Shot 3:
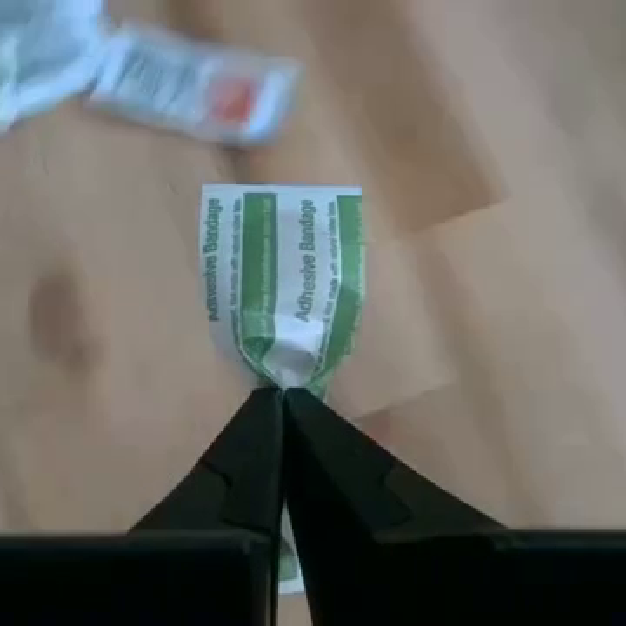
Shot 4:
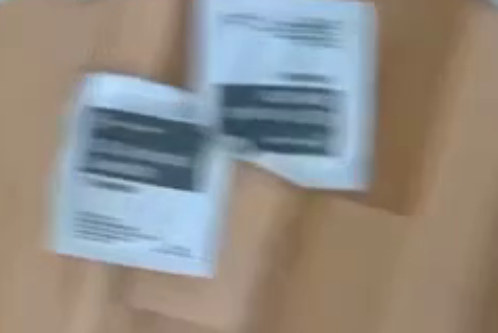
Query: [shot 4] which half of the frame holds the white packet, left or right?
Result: left
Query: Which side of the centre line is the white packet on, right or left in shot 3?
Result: left
